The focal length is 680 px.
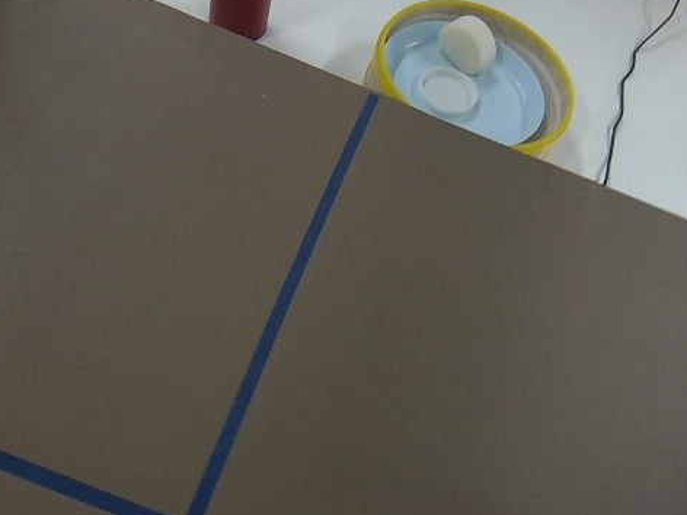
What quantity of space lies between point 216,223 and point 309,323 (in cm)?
10.4

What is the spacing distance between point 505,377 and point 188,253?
0.24m

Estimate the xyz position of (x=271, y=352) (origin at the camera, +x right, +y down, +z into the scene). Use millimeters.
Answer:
(-49, 65, 457)

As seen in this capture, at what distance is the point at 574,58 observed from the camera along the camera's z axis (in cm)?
86.4

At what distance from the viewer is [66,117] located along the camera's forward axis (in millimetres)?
521

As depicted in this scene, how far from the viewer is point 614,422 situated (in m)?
0.49

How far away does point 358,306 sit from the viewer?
0.49 m

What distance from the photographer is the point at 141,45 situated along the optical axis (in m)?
0.57

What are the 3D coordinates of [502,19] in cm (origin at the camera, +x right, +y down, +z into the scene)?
(17.8, -26.6, 77.1)

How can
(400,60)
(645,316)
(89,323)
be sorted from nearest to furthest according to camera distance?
(89,323), (645,316), (400,60)

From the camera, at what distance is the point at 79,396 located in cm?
41.4

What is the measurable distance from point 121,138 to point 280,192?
12.9cm

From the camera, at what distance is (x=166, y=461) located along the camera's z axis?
40.5 centimetres

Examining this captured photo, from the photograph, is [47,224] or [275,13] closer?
[47,224]

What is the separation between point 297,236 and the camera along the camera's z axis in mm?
511

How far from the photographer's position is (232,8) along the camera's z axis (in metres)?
0.70

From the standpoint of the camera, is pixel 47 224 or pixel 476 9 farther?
pixel 476 9

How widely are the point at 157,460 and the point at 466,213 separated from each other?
30.7cm

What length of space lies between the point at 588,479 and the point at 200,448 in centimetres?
26.3

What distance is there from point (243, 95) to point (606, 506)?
1.373 ft

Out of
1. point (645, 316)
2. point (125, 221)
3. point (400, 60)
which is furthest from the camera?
point (400, 60)

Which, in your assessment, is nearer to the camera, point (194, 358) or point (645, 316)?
point (194, 358)

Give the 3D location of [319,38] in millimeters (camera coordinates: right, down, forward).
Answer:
(-28, -251, 785)
